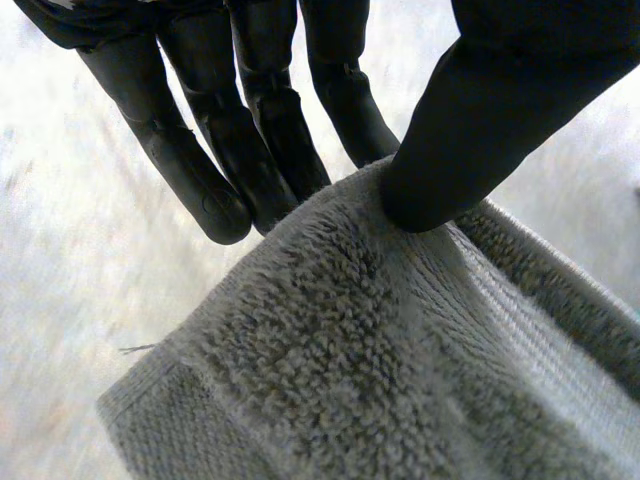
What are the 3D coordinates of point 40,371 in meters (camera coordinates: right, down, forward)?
(-0.400, 0.183, 0.555)

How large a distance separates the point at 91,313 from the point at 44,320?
60 mm

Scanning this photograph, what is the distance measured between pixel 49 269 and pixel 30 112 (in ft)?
0.789

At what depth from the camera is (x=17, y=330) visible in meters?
0.550

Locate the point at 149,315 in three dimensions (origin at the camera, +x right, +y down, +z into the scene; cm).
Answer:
(-27.2, 11.5, 62.1)

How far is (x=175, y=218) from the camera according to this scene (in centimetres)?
65.6

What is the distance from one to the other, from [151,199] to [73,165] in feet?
0.405

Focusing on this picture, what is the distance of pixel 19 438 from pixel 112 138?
456mm

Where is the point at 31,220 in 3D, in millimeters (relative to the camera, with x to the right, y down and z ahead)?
(-428, -34, 575)

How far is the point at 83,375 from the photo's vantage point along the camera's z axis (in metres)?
0.577

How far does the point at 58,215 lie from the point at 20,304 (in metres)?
0.138

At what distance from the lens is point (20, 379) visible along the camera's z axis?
54.5 cm

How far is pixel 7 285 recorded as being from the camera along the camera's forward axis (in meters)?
0.553

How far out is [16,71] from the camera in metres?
0.586

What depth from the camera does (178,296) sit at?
641 mm

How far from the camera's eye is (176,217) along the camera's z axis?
65.7cm

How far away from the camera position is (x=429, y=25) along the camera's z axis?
743 millimetres

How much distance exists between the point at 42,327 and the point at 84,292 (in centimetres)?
7.1
